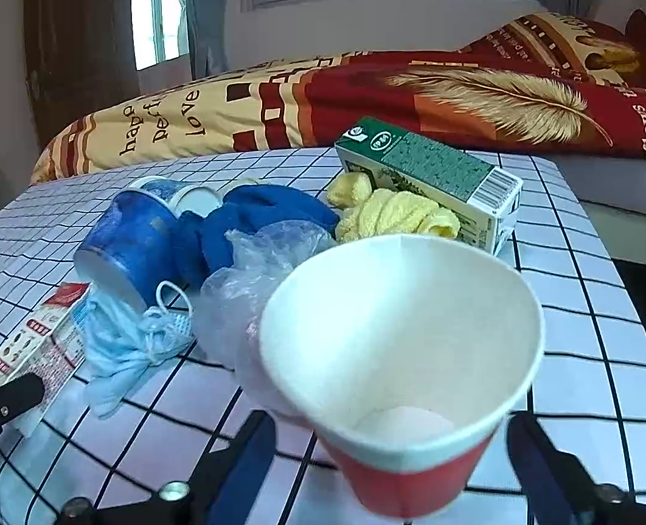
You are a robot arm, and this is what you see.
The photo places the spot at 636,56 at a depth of 79.0 centimetres.
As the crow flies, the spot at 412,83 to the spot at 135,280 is 47.1 centimetres.
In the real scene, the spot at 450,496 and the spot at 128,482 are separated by 14.0 centimetres, point to point.
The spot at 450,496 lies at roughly 9.6 centimetres from the camera.
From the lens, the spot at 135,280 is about 20.3 centimetres away.
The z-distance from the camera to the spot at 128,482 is 13.3 centimetres.
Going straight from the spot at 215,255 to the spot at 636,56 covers 143.0 centimetres.
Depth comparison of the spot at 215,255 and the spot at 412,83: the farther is the spot at 412,83.
